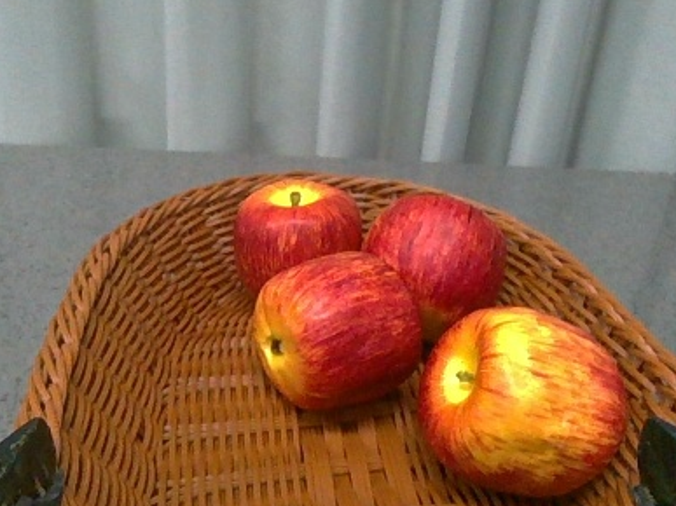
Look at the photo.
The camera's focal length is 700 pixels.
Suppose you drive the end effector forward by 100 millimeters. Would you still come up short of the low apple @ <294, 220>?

yep

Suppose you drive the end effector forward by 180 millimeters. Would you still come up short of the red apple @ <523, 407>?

nope

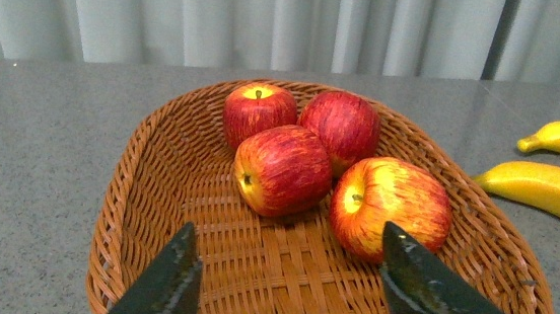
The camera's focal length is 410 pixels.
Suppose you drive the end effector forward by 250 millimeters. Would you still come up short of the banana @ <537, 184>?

nope

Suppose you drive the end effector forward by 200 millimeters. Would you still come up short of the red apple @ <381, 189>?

nope

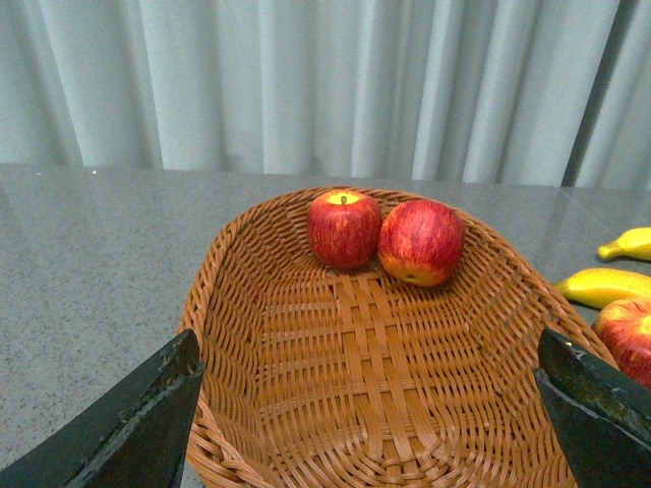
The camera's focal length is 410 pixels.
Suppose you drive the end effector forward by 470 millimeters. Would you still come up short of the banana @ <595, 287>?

nope

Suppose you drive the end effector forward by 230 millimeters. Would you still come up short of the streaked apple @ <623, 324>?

nope

